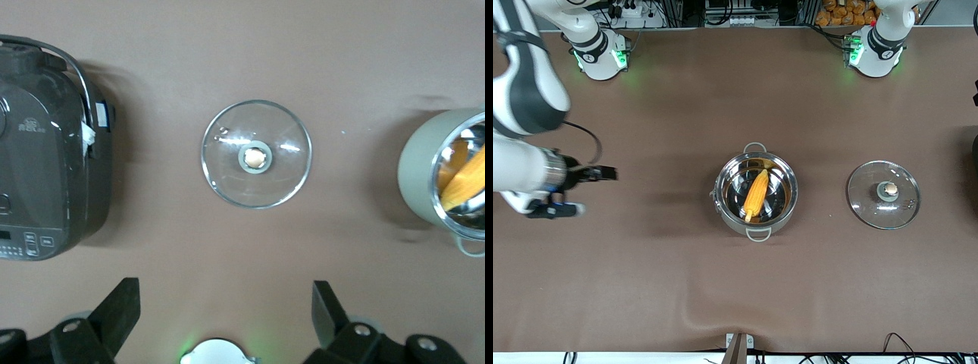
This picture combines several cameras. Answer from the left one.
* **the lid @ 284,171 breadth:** 24.4 centimetres
